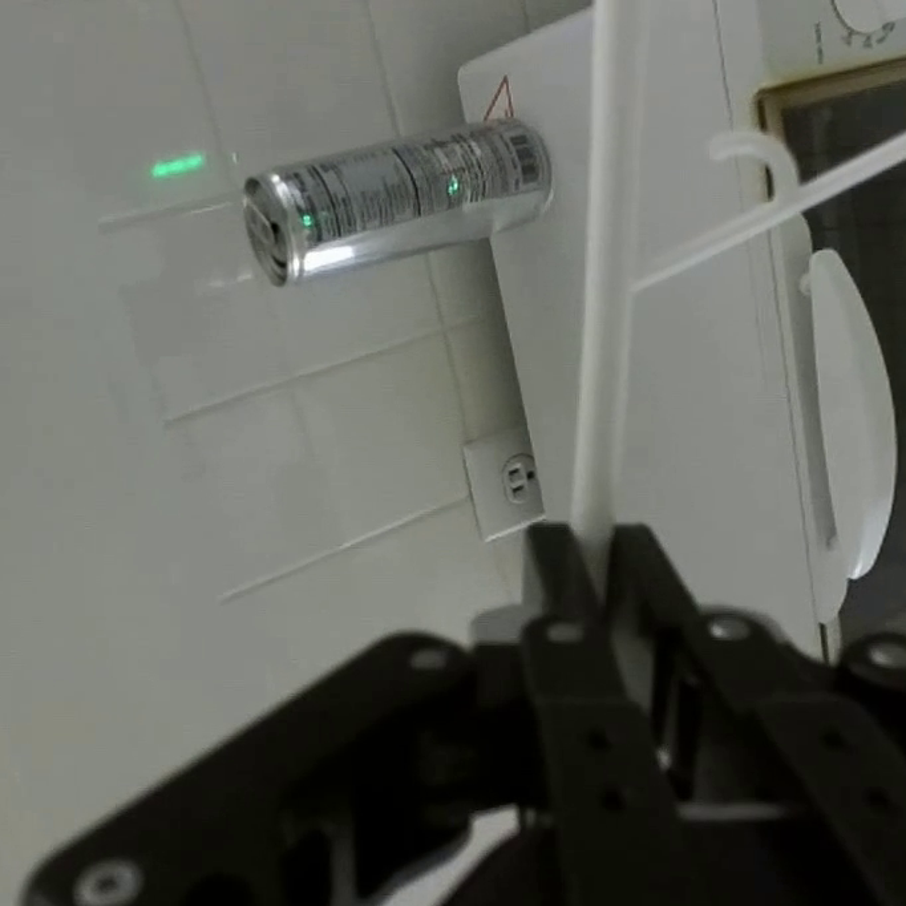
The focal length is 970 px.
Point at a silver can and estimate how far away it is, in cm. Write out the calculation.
Position in the image: (346, 210)
Edges: (249, 234), (549, 162)
Span in the image = √((549 - 249)² + (234 - 162)²) = 309 px
Actual span ≈ 16.3 cm
Distance from the camera = focal length · actual span / span in the image = 970 · 16.3 / 309 = 51.2 cm
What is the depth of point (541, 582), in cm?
15.0
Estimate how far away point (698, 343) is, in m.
0.473
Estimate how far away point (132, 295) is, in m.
0.548
